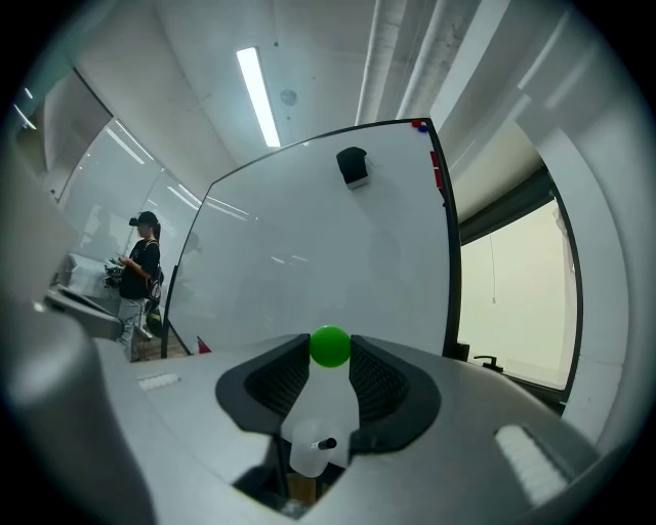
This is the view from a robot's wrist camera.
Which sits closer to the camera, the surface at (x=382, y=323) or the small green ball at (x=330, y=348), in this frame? the small green ball at (x=330, y=348)
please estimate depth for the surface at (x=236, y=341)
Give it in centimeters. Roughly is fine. 35 centimeters
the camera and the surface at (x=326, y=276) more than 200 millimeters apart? yes
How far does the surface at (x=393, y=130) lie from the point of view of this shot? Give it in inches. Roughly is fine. 13 inches
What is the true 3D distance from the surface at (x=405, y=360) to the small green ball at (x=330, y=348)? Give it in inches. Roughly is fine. 2 inches
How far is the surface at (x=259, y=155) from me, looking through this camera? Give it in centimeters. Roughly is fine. 253 centimeters
